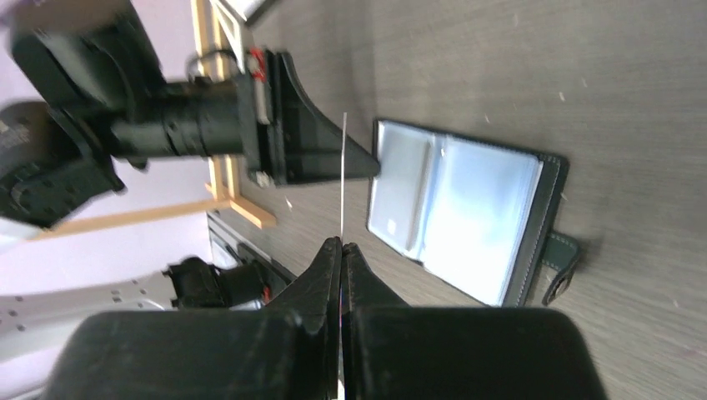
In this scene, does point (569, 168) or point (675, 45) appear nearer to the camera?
point (675, 45)

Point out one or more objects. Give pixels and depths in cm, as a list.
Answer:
- card (342, 175): 28.8 cm

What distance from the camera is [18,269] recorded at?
2.088 ft

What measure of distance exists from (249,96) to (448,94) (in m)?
0.134

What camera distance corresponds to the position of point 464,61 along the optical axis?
8.89 inches

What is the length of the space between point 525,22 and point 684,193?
0.368ft

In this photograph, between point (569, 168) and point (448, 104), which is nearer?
point (569, 168)

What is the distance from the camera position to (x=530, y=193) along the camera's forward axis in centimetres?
20.1

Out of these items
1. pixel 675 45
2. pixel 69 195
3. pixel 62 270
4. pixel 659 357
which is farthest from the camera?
pixel 62 270

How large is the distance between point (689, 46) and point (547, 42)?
2.26 inches

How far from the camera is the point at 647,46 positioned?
0.504ft

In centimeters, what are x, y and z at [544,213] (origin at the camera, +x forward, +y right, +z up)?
(19.8, 10.8, -0.5)

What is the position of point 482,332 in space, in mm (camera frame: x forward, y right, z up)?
(33, 12, -12)

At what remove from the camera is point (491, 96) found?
216 millimetres

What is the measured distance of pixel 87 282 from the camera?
2.314 ft

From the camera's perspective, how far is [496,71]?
0.211 metres

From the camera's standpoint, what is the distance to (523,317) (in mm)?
34

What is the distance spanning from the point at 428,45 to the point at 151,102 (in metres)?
0.198
